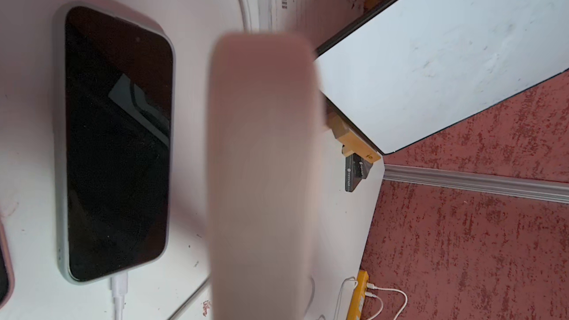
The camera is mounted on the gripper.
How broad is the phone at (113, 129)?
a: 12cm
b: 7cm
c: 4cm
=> b: 7cm
